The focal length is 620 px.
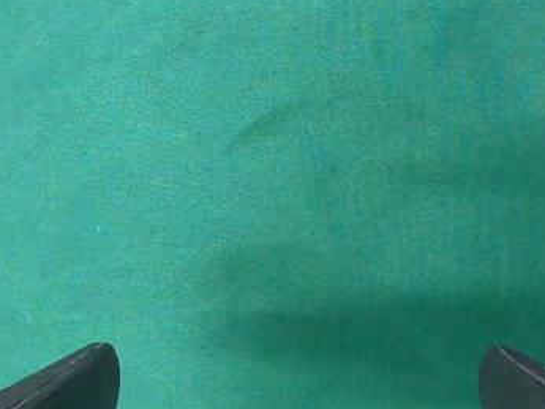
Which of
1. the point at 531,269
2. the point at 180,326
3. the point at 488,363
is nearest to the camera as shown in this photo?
the point at 488,363

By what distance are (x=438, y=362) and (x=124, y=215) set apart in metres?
0.107

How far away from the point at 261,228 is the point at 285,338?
0.035m

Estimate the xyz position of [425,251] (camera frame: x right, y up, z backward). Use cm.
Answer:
(4.4, -1.4, -17.7)

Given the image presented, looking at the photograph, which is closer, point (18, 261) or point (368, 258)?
point (368, 258)

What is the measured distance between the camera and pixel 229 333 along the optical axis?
0.193 metres

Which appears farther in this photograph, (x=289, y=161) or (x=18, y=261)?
(x=18, y=261)

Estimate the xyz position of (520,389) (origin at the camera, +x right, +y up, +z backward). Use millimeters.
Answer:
(47, -35, -114)

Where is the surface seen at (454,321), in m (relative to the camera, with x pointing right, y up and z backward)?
(0.053, -0.034, -0.177)

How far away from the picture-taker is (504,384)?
12.4cm

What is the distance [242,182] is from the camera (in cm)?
18.8

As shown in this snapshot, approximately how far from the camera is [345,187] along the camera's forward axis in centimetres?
18.1

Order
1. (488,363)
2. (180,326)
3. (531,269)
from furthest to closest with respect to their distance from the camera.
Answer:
(180,326)
(531,269)
(488,363)

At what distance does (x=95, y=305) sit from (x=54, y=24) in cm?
8.8

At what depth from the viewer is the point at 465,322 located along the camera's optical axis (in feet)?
0.578

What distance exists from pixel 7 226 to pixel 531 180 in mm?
164

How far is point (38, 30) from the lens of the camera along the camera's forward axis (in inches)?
7.84

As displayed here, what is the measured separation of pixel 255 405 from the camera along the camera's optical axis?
193 mm

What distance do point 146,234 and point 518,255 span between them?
11.2 centimetres

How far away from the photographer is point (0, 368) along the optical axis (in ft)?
0.703

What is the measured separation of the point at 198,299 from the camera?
195mm

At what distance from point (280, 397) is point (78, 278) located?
0.250 feet
